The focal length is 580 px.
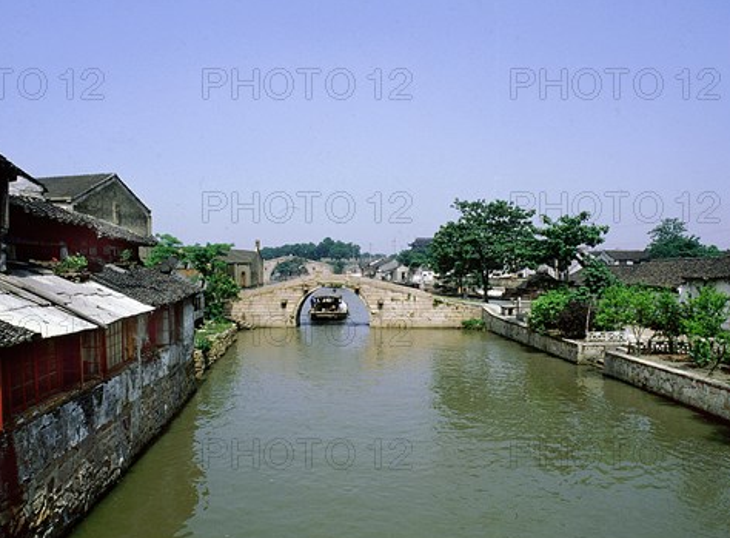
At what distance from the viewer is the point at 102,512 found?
9563mm

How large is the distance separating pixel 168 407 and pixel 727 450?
13305 millimetres

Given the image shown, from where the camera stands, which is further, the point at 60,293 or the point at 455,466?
the point at 455,466

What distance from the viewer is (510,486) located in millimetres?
11247

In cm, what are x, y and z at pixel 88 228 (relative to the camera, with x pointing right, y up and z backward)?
(-742, 107, -1543)

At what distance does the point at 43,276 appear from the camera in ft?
36.3

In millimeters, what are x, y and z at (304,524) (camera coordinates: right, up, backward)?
(-1011, -4252, -9523)

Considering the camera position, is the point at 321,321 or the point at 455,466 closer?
the point at 455,466

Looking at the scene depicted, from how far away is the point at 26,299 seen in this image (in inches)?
345

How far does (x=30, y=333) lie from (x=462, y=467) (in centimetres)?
879

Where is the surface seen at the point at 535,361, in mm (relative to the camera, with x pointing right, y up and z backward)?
(7290, -3978, -24940)

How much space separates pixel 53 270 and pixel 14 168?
2392mm

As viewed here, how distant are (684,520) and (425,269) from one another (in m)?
65.3

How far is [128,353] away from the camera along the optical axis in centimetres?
1179

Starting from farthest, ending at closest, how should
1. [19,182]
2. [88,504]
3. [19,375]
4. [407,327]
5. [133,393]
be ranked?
1. [407,327]
2. [19,182]
3. [133,393]
4. [88,504]
5. [19,375]

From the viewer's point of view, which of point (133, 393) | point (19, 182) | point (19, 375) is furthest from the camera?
point (19, 182)

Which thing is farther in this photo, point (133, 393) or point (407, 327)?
point (407, 327)

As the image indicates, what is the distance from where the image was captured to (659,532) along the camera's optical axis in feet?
31.0

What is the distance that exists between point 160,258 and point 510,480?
21.4m

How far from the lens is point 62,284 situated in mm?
10899

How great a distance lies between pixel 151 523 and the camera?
9.50 metres

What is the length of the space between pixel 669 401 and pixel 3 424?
17.1m

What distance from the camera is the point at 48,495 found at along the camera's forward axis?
7849 mm
